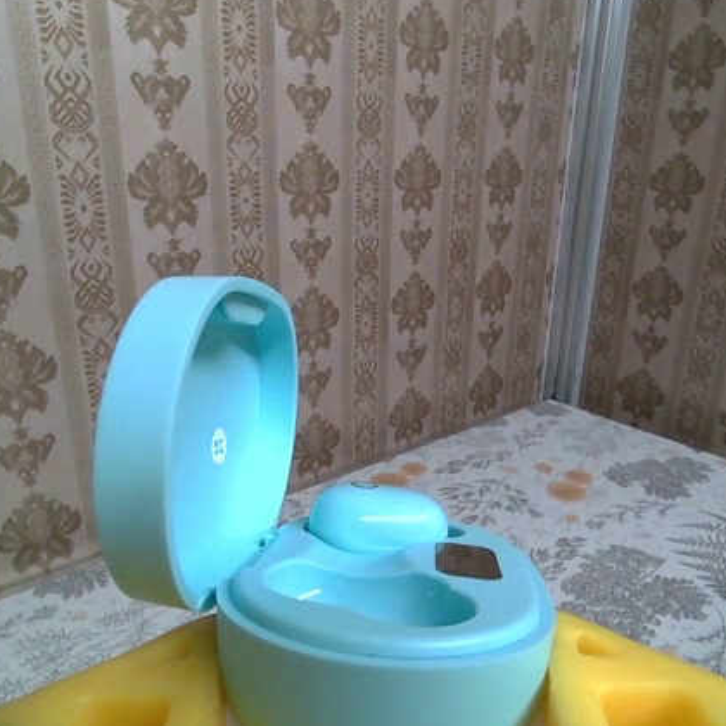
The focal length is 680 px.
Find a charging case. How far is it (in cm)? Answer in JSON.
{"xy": [386, 659], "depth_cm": 6.2}
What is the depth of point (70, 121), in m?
0.490
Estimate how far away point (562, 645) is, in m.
0.076
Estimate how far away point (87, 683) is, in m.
0.070
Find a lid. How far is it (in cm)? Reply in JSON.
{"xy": [197, 405], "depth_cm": 9.2}
